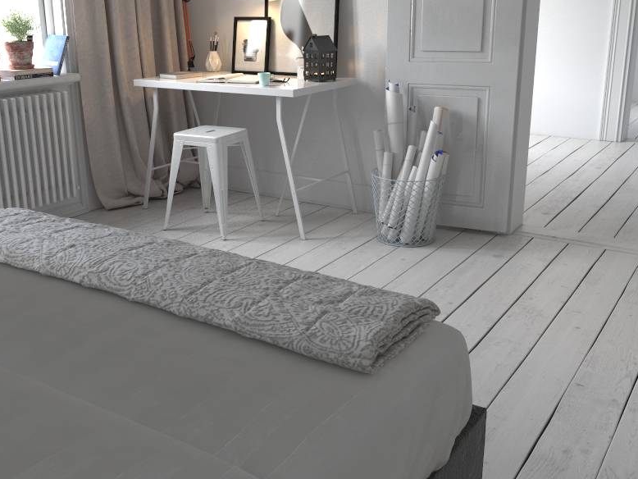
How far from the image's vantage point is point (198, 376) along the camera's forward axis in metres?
1.31

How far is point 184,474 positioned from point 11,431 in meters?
0.26

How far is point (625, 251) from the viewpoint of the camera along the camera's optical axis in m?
3.61

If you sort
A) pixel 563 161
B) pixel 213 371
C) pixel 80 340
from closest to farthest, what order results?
pixel 213 371, pixel 80 340, pixel 563 161

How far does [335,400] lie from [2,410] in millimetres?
533

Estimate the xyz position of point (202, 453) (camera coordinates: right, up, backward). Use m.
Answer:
(-0.17, -0.31, -1.07)

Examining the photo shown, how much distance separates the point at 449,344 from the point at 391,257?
2.04 meters

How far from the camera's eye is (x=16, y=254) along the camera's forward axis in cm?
178

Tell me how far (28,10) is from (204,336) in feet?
10.2

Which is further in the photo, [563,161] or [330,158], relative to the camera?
[563,161]

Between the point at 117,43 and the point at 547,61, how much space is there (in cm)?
399

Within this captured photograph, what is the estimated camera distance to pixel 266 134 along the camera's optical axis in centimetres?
451

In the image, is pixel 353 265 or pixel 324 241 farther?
pixel 324 241

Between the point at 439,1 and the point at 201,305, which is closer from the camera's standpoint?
the point at 201,305

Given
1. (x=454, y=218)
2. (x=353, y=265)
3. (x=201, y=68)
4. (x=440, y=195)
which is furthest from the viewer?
(x=201, y=68)

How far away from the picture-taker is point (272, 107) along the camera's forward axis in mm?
4438

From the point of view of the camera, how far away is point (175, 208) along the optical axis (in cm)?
435

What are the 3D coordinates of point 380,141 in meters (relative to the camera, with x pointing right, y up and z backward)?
(0.31, 0.51, -3.76)

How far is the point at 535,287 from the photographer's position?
125 inches

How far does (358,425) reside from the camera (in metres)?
1.21

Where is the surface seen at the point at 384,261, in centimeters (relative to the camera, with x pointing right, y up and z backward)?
(31, -10, -348)

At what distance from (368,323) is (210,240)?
2456 mm

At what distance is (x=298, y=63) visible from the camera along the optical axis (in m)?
4.16
